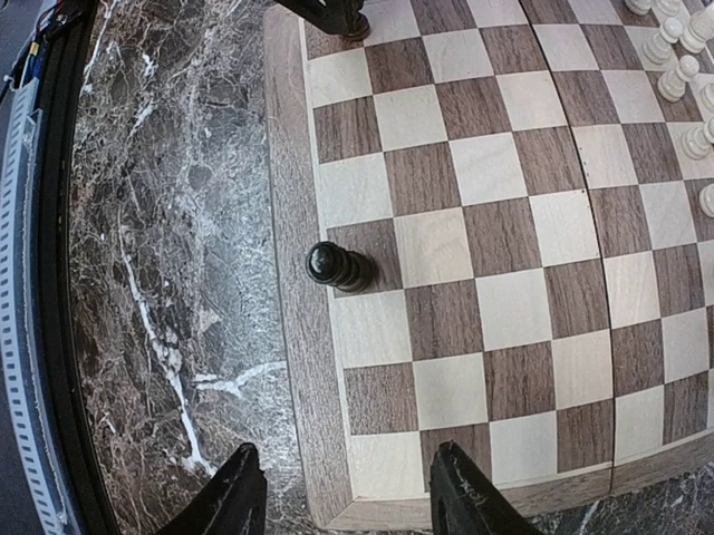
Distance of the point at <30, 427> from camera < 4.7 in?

nope

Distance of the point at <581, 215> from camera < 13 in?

yep

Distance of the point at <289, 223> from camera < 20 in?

yep

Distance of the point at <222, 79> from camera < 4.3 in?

nope

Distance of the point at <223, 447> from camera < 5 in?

nope

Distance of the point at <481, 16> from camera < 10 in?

yep

